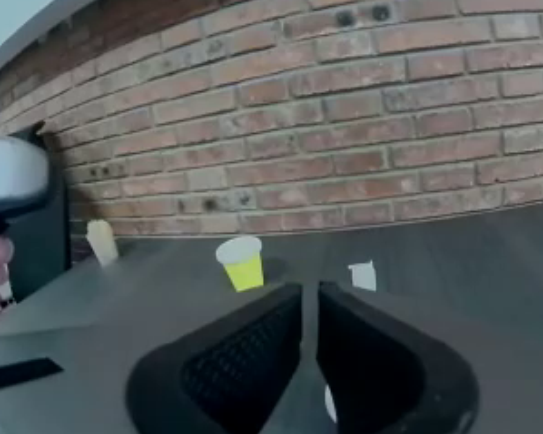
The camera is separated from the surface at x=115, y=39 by 22 inches.
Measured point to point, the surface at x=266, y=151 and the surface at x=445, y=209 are 16 inches apart.
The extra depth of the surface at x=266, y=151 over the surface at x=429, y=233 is 3 inches.
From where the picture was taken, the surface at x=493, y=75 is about 14 inches away.
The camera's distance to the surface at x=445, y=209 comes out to 20 inches.
